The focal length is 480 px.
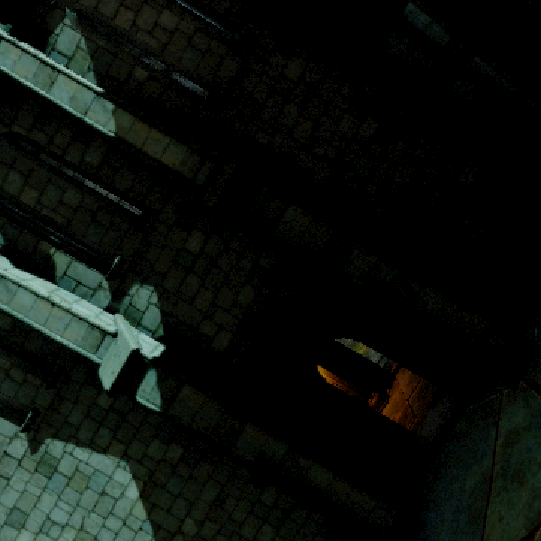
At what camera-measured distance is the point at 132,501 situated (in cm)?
867

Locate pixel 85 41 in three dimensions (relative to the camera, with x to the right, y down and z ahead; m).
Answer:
(-2.87, -3.62, 7.78)

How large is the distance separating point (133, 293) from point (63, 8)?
4607 millimetres

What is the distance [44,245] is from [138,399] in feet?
9.83

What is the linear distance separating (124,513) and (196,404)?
2816 mm

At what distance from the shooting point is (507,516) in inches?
223

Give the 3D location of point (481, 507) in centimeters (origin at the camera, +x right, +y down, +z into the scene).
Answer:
(283, 315, 618)

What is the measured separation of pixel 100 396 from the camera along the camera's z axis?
8540mm

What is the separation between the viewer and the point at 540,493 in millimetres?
5354

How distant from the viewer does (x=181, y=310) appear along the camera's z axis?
323 inches

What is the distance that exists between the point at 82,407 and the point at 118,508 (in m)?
1.90

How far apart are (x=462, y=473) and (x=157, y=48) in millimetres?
8058

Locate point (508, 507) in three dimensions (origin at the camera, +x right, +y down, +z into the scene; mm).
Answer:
(2964, 2934, 5717)

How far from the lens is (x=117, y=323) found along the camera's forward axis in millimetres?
8027

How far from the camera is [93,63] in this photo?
7816 millimetres

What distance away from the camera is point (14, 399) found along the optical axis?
28.4ft

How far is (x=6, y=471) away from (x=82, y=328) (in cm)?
317

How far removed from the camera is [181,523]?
8.59 metres
